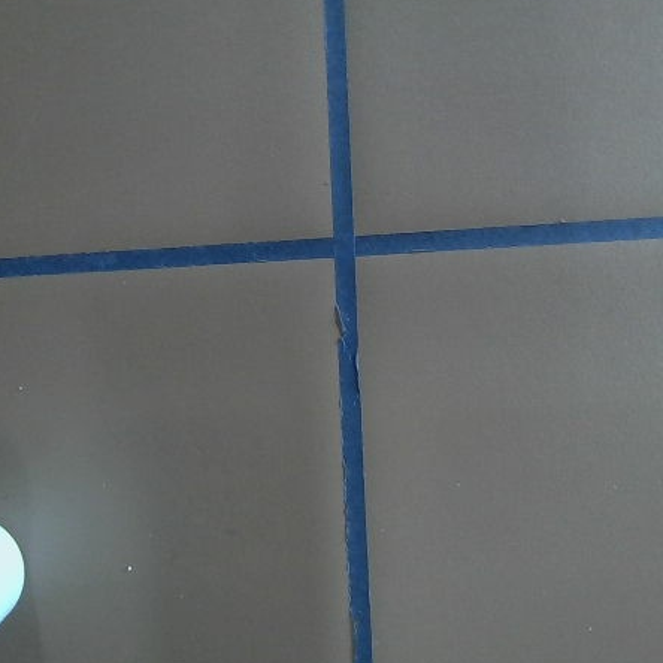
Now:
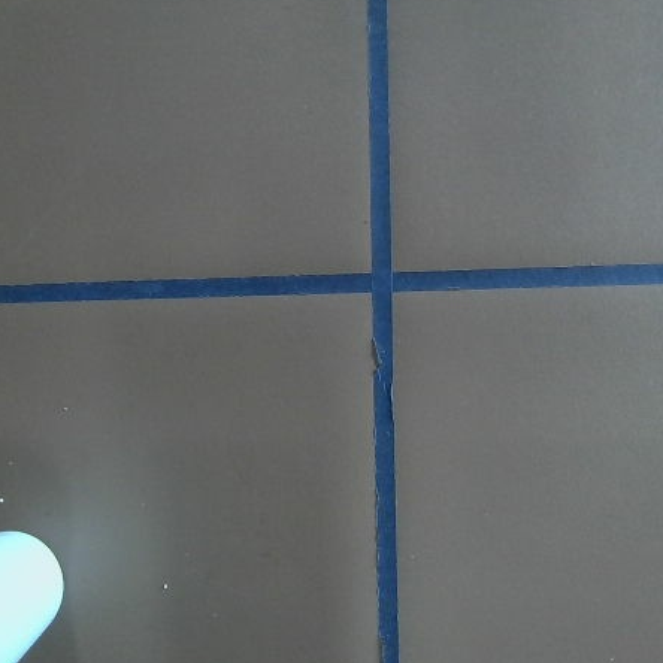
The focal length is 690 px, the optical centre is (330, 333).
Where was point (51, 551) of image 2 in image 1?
[10, 535]
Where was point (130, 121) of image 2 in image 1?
[77, 85]
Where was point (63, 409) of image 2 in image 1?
[18, 389]
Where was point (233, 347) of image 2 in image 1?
[192, 319]
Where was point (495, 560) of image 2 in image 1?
[468, 531]
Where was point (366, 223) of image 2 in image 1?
[326, 185]
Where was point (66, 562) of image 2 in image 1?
[26, 545]
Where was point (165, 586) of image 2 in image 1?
[129, 567]
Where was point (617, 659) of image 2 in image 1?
[596, 629]
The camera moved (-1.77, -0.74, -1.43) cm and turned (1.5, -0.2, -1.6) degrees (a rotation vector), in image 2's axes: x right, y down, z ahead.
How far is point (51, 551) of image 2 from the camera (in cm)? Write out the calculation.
Match in image 1: (10, 535)
Lens distortion: small
Without the rotation = (10, 535) rotated by (-1.5, 0.2, 1.6) degrees = (5, 545)
Shift in x = 5 − 51 = -46 px
Pixels from centre = 5 − 330 = -325 px
Depth = (focal length × move right − pixels from centre × move ahead) / shift = (690 × (-1.77) − (-325) × (-1.43)) / (-46) = (-1221.3 − 464.75) / (-46) = -1686.05 / (-46) = 36.7 cm
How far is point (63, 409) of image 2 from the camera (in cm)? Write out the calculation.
Match in image 1: (18, 389)
Lens distortion: small
Without the rotation = (18, 389) rotated by (-1.5, 0.2, 1.6) degrees = (18, 398)
Shift in x = 18 − 63 = -45 px
Pixels from centre = 18 − 330 = -312 px
Depth = (focal length × move right − pixels from centre × move ahead) / shift = (690 × (-1.77) − (-312) × (-1.43)) / (-45) = (-1221.3 − 446.16) / (-45) = -1667.46 / (-45) = 37.1 cm
